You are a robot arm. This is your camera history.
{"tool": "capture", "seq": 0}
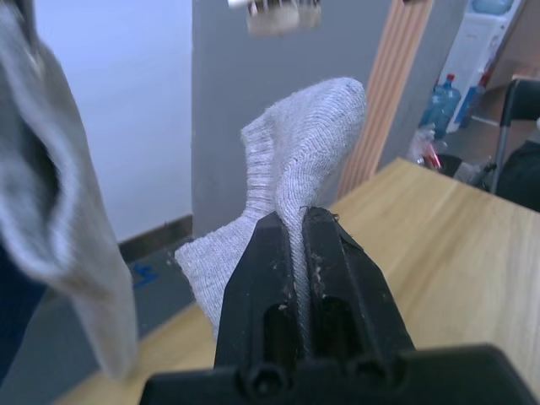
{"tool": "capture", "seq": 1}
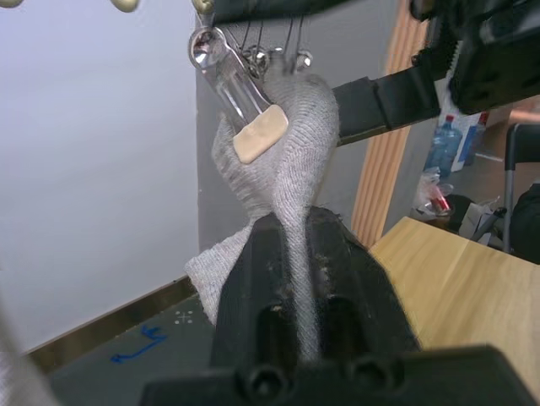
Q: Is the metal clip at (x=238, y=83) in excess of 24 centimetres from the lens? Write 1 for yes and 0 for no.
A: 0
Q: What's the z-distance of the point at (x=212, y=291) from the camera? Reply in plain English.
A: The camera is separated from the point at (x=212, y=291) by 10.2 centimetres.
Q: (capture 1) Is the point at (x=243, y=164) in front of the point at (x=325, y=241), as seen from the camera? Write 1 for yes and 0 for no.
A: 0
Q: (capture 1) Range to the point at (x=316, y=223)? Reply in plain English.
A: The point at (x=316, y=223) appears at a camera distance of 8.5 centimetres.
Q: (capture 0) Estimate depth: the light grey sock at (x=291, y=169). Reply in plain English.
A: From where the picture was taken, the light grey sock at (x=291, y=169) is about 9.8 centimetres away.
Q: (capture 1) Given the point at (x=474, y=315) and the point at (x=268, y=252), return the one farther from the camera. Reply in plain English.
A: For the point at (x=474, y=315) versus the point at (x=268, y=252), the deeper object is the point at (x=474, y=315).
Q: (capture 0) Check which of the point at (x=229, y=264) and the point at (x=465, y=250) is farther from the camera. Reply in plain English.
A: Comparing how far the point at (x=229, y=264) and the point at (x=465, y=250) are from the camera, the farther is the point at (x=465, y=250).
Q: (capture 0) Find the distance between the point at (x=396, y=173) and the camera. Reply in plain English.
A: The scene depth at the point at (x=396, y=173) is 49.1 centimetres.
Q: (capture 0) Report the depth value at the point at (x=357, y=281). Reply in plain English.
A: The point at (x=357, y=281) is at a depth of 6.8 centimetres.
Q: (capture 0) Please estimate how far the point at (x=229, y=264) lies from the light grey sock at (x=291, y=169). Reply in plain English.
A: The distance of the point at (x=229, y=264) from the light grey sock at (x=291, y=169) is about 4.0 centimetres.
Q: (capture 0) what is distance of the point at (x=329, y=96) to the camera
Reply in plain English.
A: The scene depth at the point at (x=329, y=96) is 11.1 centimetres.
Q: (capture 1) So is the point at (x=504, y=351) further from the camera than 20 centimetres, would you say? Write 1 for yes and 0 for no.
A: 1
